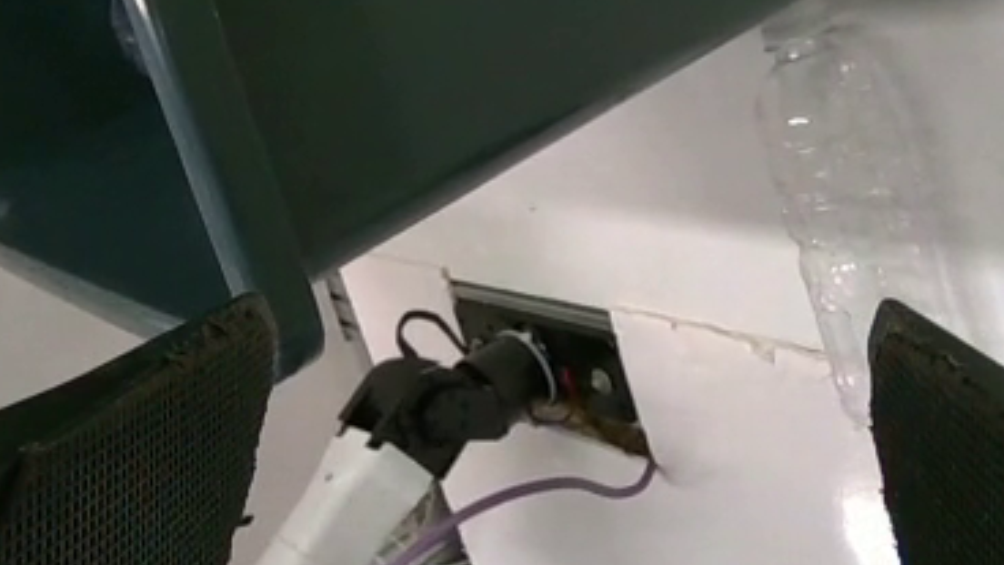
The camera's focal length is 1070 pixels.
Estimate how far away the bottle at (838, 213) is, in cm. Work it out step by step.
Actual span ≈ 7.2 cm
Opposite edges: (786, 228), (931, 187)
Apparent span = √((931 − 786)² + (228 − 187)²) = 151 px
Depth = focal length × actual span / apparent span = 1070 × 7.2 / 151 = 51.0 cm
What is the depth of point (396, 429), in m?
0.71
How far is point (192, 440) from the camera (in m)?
0.12
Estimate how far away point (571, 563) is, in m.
0.93
